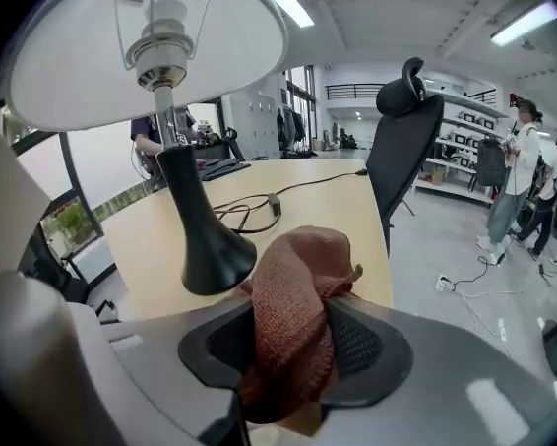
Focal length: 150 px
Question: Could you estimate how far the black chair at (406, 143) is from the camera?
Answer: The black chair at (406, 143) appears at a camera distance of 304 mm.

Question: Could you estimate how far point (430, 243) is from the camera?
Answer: Point (430, 243) appears at a camera distance of 1032 mm.

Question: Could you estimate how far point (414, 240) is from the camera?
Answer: Point (414, 240) appears at a camera distance of 1125 mm.

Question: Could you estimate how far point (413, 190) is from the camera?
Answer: Point (413, 190) appears at a camera distance of 2035 mm.

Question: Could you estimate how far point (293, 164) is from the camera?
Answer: Point (293, 164) appears at a camera distance of 751 mm.

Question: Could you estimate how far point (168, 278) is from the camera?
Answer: Point (168, 278) appears at a camera distance of 170 mm.

